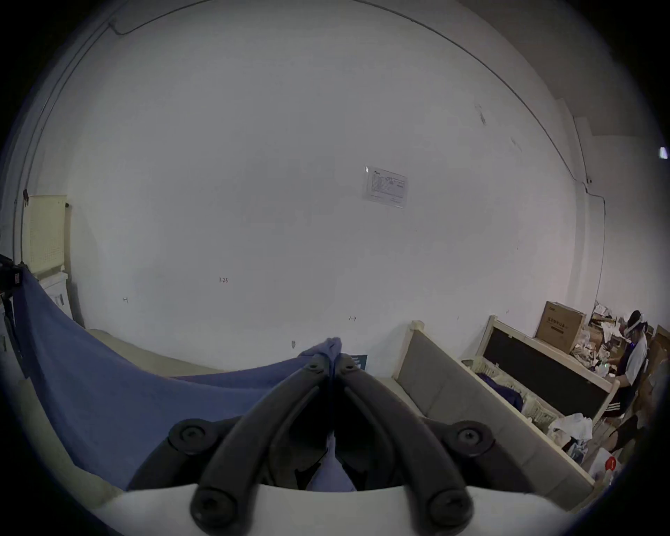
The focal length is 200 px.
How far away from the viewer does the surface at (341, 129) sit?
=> 0.754 meters
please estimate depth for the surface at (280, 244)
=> 0.797 meters
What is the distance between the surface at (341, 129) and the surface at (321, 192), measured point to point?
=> 0.320 meters
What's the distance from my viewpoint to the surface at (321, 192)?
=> 0.793 meters
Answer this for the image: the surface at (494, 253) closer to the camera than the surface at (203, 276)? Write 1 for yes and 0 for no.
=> 0
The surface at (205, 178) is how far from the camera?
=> 0.674 meters
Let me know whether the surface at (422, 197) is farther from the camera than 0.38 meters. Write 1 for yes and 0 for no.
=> 1
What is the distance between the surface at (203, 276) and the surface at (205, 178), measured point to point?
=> 0.426 meters
